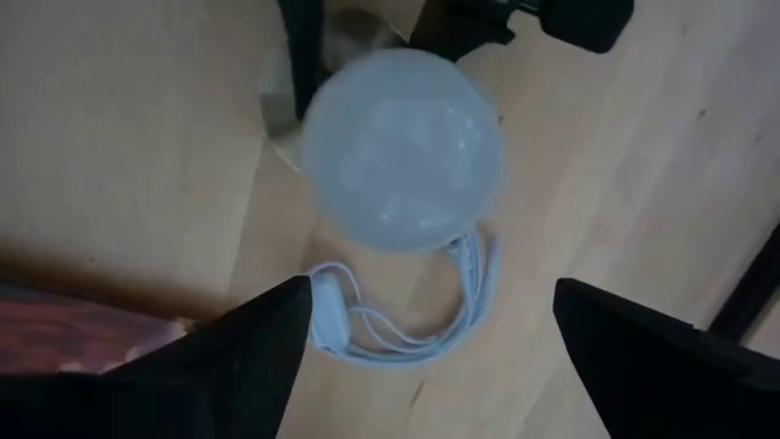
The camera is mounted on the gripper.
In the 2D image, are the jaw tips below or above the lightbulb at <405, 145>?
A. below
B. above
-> A
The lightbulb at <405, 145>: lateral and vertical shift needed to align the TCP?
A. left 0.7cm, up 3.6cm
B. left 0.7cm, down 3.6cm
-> A
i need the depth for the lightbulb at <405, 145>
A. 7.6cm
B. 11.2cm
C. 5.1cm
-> B
